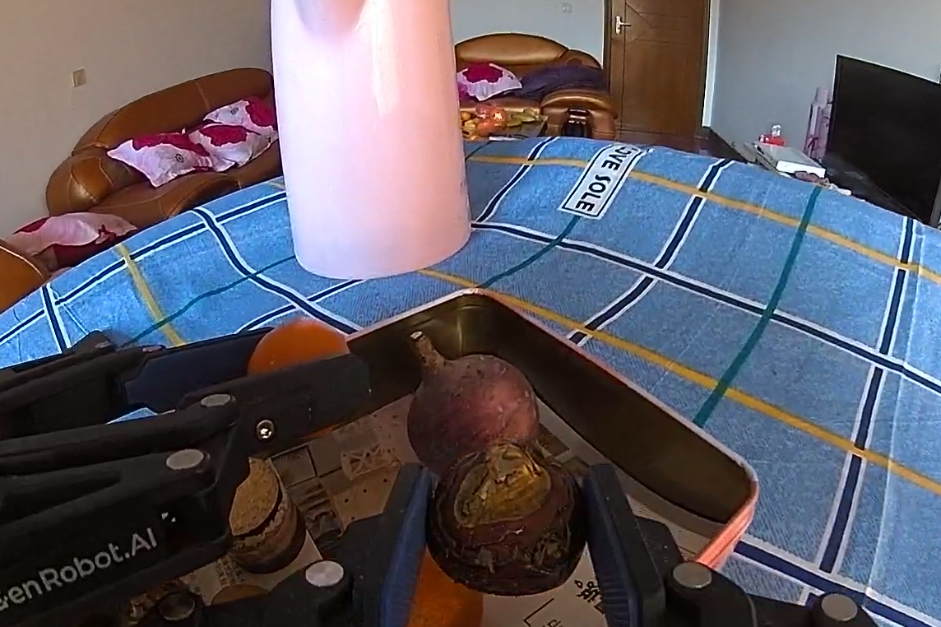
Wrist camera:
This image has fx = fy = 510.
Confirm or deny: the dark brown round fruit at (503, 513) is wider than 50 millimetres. No.
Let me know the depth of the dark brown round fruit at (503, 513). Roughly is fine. Approximately 104 millimetres.
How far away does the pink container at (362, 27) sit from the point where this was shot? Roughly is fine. Approximately 242 millimetres.
